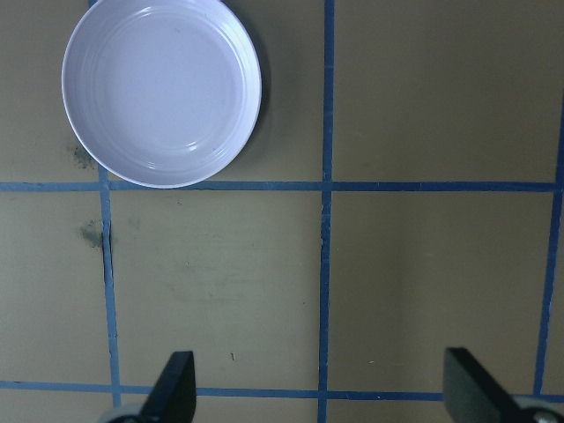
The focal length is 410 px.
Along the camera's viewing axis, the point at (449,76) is 40.9 cm out.
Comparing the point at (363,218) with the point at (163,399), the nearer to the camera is the point at (163,399).
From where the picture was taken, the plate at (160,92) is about 42.2 cm away.
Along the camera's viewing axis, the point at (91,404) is 48.0 cm out.
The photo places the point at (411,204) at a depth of 42.9 cm.
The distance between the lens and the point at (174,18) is 40.8 cm.
